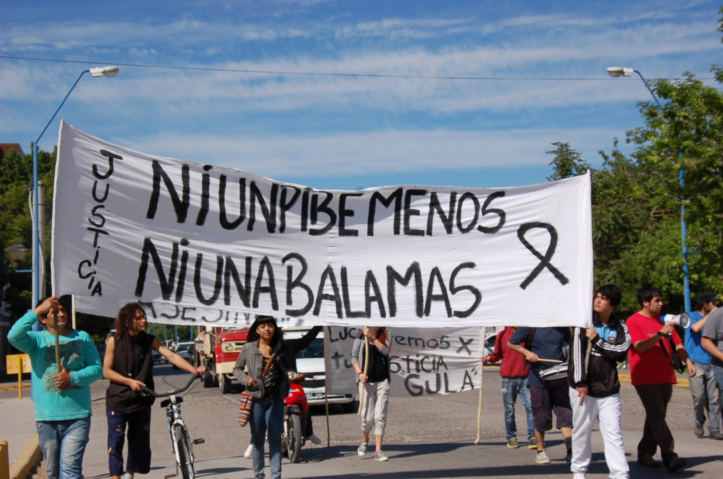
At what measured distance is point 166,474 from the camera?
9.14 meters

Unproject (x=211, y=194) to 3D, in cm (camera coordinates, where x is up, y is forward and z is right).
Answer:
(44, 739, -143)

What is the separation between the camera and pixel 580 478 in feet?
23.8

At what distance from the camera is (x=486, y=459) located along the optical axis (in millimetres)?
9562

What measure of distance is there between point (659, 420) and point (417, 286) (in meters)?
3.03

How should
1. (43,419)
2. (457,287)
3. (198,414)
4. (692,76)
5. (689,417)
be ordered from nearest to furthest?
(43,419) < (457,287) < (689,417) < (198,414) < (692,76)

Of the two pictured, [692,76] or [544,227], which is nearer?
[544,227]

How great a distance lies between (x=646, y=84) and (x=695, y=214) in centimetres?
381

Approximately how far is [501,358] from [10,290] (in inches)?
1774

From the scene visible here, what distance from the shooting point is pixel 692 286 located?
32.7 m

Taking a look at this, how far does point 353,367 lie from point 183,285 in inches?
141

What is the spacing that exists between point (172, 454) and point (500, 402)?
9.13 meters

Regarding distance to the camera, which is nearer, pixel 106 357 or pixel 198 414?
pixel 106 357

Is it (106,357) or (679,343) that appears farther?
(679,343)

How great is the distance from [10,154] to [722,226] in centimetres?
7170

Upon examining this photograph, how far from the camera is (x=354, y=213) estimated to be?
7.71m

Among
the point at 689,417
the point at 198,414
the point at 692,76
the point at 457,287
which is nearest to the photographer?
the point at 457,287

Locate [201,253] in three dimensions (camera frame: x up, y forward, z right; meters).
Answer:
(-0.13, 7.30, -1.52)

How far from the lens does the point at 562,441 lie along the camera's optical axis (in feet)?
36.4

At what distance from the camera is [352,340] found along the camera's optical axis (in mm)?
10680

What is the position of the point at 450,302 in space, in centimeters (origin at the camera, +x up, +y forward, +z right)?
(-62, 760, 88)

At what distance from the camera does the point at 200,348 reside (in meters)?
31.5

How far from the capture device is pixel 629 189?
2417cm
